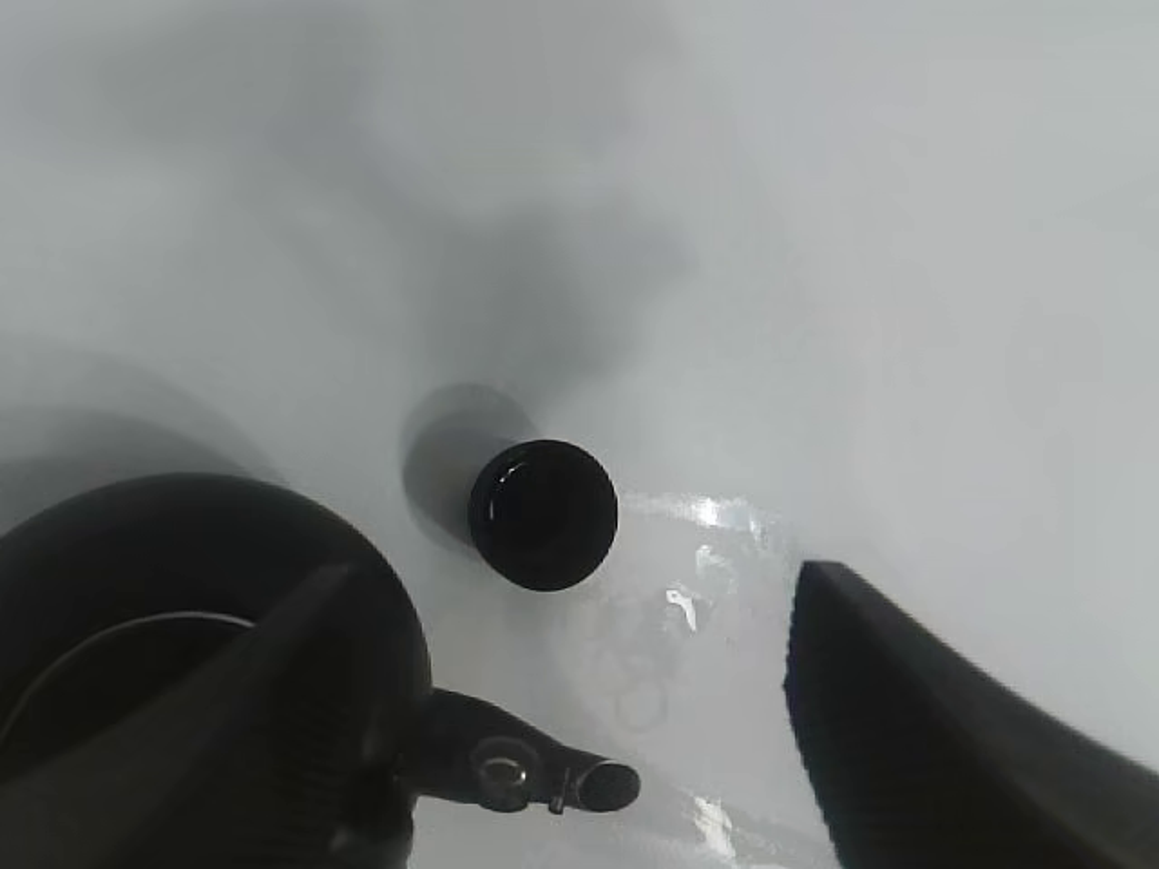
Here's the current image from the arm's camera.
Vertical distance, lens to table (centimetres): 31
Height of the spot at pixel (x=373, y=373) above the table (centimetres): 0
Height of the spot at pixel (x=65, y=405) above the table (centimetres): 0
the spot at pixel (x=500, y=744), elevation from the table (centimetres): 7
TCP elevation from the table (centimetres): 20
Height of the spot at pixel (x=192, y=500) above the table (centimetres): 6
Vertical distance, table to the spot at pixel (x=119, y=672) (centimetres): 8
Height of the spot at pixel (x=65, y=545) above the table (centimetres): 7
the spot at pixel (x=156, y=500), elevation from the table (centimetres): 6
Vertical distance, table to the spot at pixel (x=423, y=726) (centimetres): 7
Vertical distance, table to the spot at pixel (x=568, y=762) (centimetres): 8
